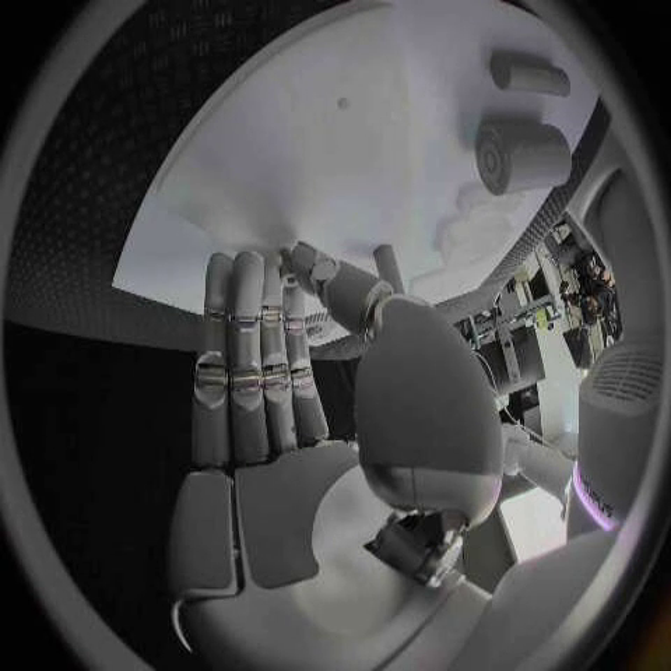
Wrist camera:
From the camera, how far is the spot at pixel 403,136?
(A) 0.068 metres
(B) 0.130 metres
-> (A) 0.068 metres
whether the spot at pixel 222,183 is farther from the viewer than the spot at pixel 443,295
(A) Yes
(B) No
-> (B) No
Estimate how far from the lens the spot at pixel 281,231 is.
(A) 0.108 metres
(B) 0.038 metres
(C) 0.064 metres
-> (A) 0.108 metres
